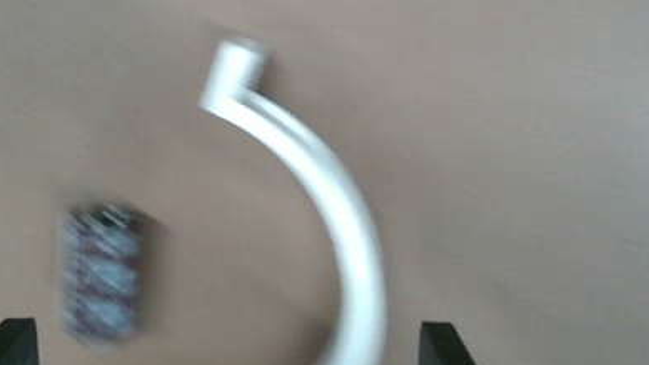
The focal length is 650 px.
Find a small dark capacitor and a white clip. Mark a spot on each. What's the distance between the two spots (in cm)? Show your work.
Small dark capacitor: pixel (105, 274), depth ≈ 23.9 cm
White clip: pixel (347, 257), depth ≈ 23.0 cm
Difference in the image plane ≈ 8.9 cm
Depth difference = 23.9 - 23.0 = 0.9 cm
Distance = sqrt(difference in the image plane^2 + depth difference^2) = sqrt(8.9^2 + 0.9^2) = 8.9 cm
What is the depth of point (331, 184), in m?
0.228
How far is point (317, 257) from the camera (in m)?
0.255
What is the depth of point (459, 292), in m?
0.248
